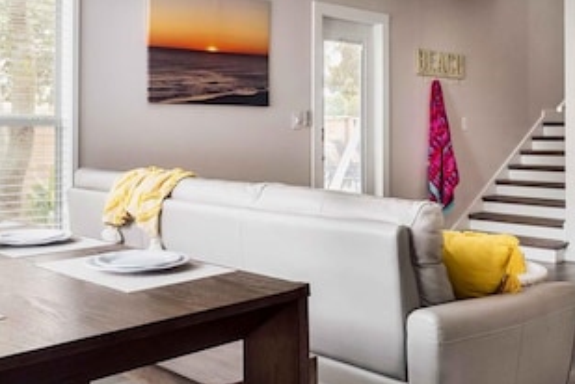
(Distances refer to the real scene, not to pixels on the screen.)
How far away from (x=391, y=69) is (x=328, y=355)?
12.7 ft

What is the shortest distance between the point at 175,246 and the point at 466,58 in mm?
4558

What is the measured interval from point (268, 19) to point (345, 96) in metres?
1.04

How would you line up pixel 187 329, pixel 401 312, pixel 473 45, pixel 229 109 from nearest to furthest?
1. pixel 187 329
2. pixel 401 312
3. pixel 229 109
4. pixel 473 45

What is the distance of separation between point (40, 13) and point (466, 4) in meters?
4.21

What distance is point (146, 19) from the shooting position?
4325 mm

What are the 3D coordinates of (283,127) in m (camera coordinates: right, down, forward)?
(-0.03, -0.47, 5.17)

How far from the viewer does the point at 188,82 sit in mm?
4550

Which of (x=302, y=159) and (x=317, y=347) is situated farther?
(x=302, y=159)

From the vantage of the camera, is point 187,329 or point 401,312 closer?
point 187,329

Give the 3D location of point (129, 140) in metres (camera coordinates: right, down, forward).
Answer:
(-0.96, -0.31, 4.31)

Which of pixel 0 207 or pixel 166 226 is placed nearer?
pixel 166 226

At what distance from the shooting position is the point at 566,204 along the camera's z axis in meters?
6.13

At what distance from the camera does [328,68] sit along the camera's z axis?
554 cm

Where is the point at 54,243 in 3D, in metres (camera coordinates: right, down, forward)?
(-0.67, 0.15, 2.08)

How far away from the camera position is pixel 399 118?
19.8 feet

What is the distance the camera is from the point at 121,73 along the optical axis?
4.24 m

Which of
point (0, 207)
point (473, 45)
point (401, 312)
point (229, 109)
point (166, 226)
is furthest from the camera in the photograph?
point (473, 45)

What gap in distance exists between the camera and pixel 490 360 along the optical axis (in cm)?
226

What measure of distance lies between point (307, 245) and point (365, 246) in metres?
0.24

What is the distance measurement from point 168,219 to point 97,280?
135 cm

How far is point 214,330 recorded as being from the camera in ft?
4.74

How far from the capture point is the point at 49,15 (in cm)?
395
